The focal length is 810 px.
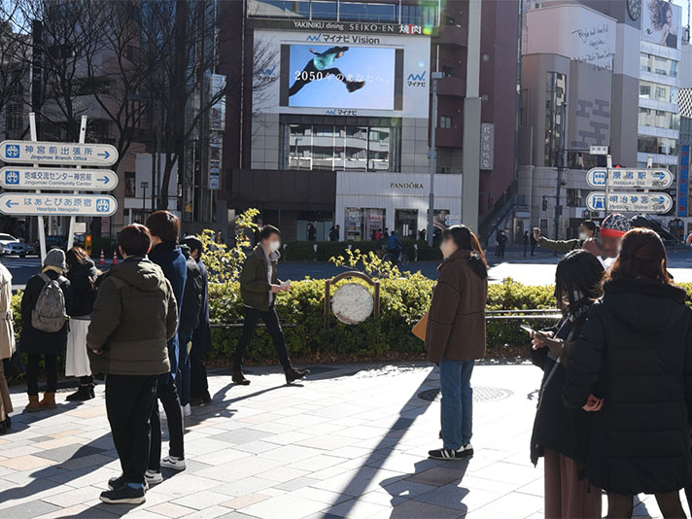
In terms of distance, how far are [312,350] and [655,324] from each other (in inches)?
312

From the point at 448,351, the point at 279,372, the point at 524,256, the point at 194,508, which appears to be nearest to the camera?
the point at 194,508

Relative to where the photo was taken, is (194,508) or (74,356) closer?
(194,508)

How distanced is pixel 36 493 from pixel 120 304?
4.91ft

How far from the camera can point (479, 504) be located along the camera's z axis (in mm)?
5227

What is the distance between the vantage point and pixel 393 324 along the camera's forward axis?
11.5m

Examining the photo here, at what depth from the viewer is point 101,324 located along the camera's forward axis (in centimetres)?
512

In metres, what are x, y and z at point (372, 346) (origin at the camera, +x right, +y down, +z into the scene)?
(0.37, 1.21, 11.25)

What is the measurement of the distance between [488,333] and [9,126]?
5705 centimetres

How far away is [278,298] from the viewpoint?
36.7 ft

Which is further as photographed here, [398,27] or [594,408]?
[398,27]

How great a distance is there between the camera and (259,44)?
1944 inches

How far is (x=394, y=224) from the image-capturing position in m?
52.2

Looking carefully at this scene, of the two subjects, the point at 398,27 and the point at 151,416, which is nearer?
the point at 151,416

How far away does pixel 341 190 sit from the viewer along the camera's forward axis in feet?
169

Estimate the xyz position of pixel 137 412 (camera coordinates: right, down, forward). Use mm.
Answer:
(-1388, 1019, 5370)

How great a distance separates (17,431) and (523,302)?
764 centimetres

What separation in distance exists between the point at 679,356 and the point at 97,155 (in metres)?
8.19

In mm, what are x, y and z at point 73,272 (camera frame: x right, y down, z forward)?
(-2885, 139, 8527)

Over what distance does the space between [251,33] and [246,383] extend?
4500 centimetres

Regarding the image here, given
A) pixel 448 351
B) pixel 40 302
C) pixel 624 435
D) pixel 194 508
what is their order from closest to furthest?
1. pixel 624 435
2. pixel 194 508
3. pixel 448 351
4. pixel 40 302

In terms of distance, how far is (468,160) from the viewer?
42.8 feet

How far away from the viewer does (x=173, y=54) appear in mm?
34368
